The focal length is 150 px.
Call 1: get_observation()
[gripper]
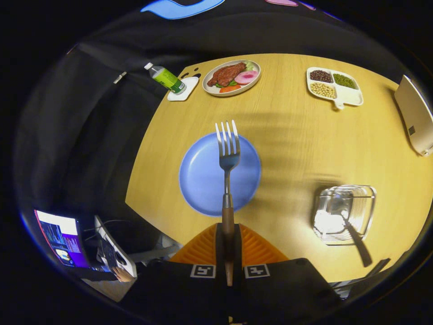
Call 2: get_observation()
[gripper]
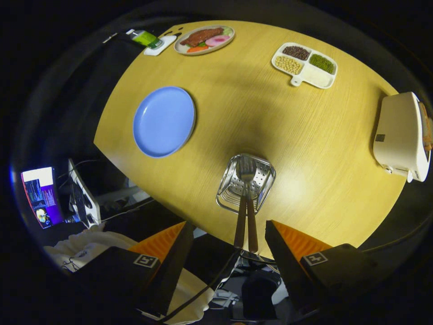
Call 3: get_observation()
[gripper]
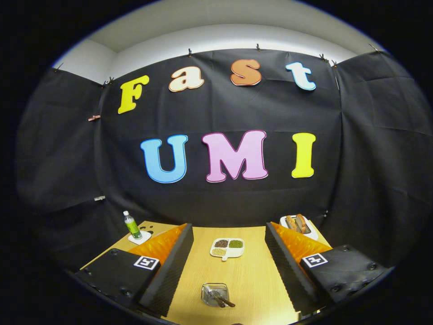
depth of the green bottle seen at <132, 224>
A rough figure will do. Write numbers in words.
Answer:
twenty-six inches
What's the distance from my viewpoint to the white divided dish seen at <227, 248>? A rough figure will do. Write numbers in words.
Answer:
twenty-three inches
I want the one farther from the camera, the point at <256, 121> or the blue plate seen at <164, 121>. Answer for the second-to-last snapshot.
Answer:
the blue plate seen at <164, 121>
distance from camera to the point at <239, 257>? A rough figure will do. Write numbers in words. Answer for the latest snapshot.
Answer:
twenty inches
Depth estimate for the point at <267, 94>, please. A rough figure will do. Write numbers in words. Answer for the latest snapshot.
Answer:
thirty-one inches
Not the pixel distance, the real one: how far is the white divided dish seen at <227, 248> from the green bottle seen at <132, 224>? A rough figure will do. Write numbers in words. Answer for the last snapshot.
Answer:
twenty-one inches
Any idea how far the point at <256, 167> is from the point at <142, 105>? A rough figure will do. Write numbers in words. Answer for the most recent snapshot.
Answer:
thirty-six inches
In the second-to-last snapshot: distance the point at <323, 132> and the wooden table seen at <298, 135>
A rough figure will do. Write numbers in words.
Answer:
two inches
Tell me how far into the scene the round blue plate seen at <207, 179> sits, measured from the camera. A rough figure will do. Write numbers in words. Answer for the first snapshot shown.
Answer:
fourteen inches
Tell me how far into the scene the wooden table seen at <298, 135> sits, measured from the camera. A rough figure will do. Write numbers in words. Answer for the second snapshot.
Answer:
ten inches
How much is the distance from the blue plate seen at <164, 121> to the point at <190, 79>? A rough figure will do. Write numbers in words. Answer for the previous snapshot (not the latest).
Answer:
six inches
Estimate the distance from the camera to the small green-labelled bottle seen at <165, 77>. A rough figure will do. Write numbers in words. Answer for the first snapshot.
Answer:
seventeen inches
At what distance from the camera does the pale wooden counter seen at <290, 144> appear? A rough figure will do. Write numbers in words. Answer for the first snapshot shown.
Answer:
eleven inches
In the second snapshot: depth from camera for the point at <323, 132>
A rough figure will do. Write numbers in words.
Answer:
ten inches
